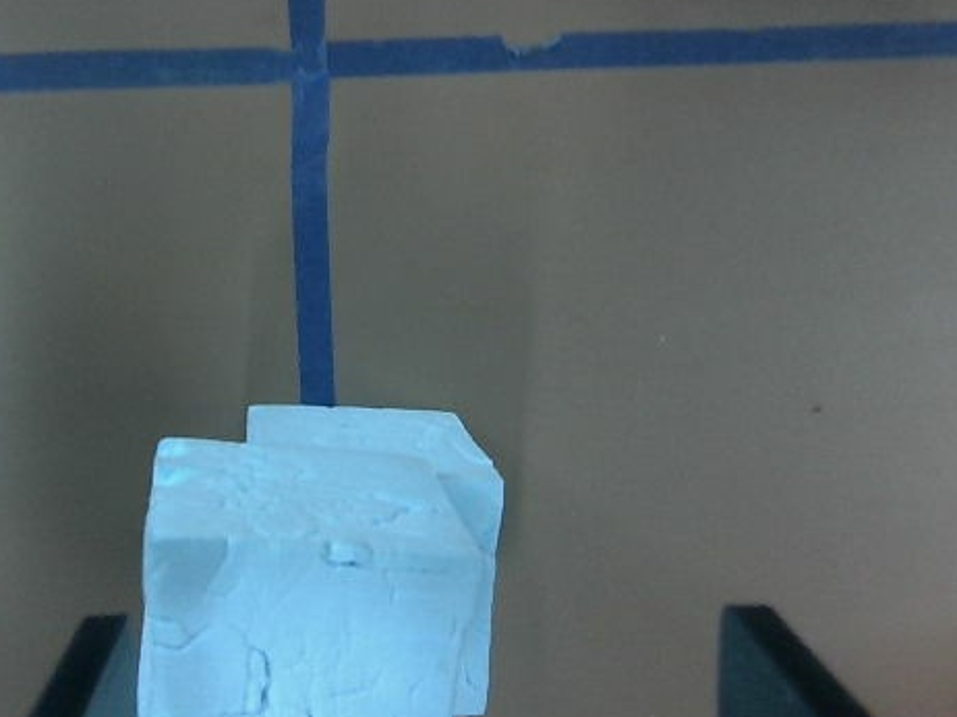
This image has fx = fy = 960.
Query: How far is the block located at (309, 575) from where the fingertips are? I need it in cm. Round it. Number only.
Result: 4
